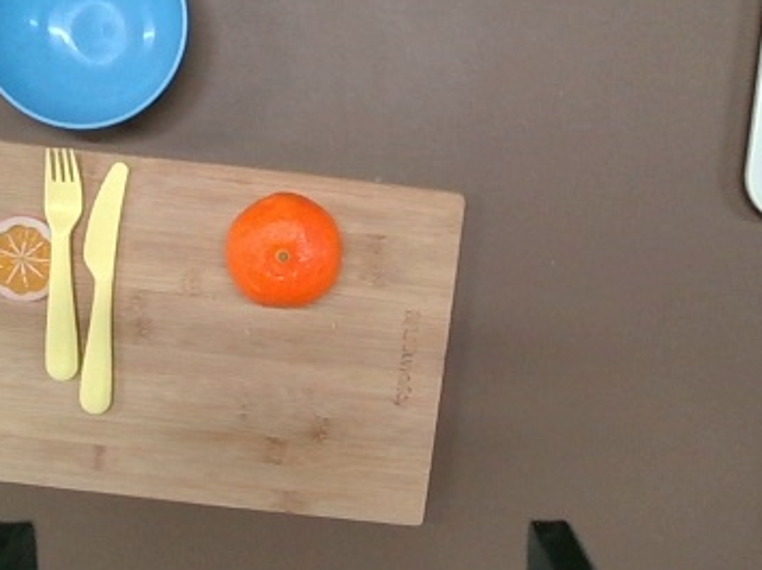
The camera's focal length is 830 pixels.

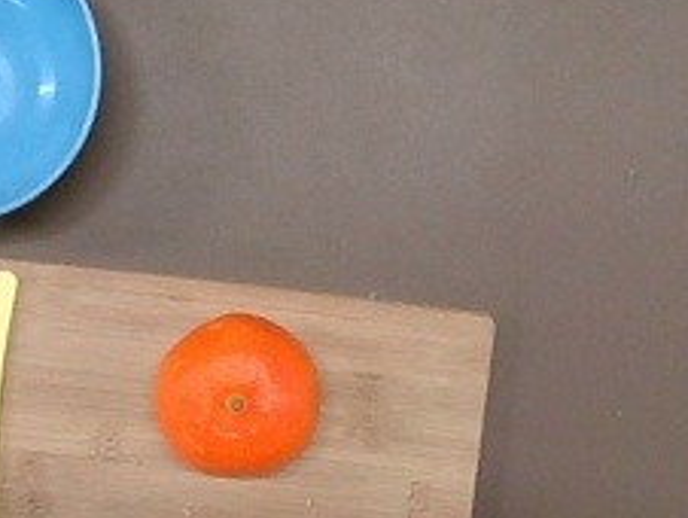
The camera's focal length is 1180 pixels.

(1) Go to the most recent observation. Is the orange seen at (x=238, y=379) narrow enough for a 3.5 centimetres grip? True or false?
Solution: false
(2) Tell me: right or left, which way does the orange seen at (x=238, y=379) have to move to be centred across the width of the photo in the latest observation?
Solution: right
